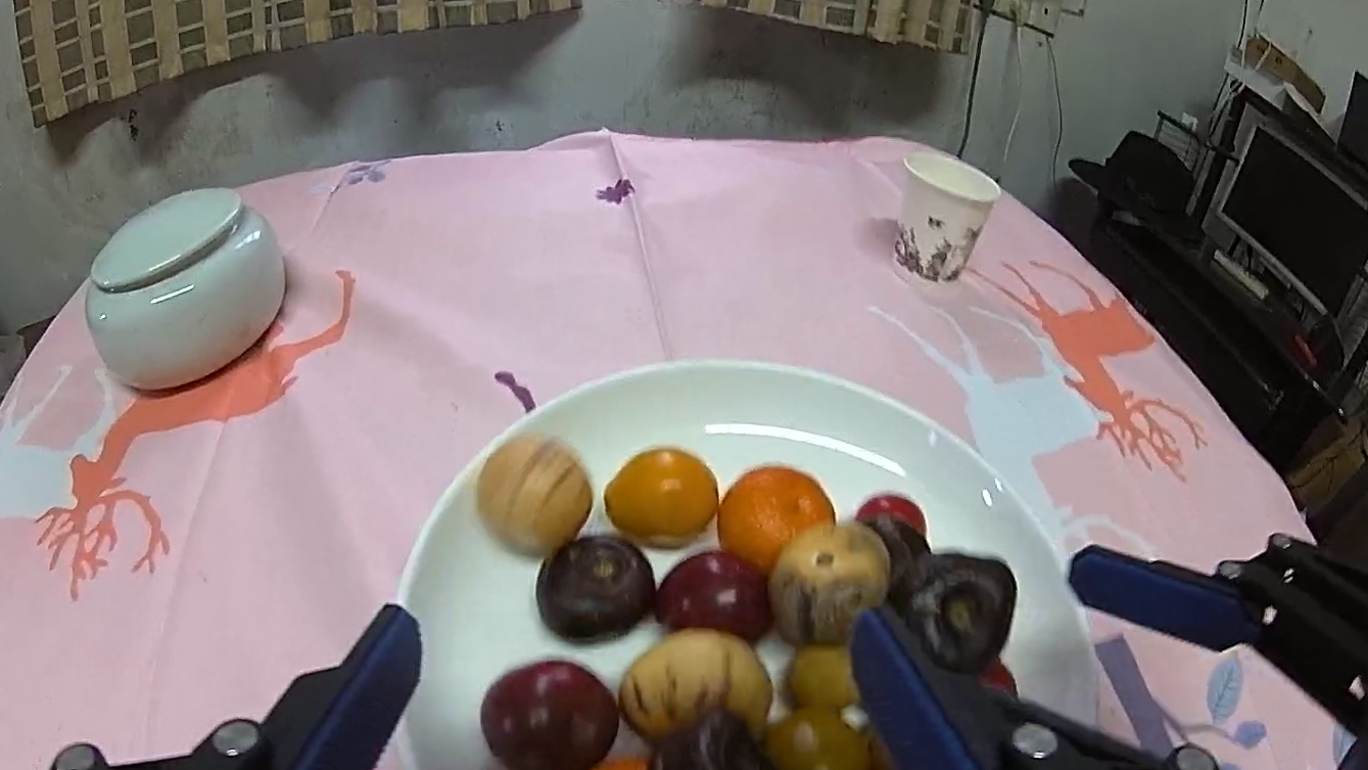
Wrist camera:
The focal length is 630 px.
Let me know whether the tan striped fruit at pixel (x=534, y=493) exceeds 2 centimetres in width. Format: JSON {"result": true}
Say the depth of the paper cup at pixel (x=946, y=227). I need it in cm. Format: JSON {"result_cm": 36.6}
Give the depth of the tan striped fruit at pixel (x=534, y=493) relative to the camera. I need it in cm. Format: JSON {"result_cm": 22.0}
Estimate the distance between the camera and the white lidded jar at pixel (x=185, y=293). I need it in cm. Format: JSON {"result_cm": 27.3}
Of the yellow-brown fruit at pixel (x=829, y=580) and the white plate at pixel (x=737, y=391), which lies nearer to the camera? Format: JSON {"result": "yellow-brown fruit"}
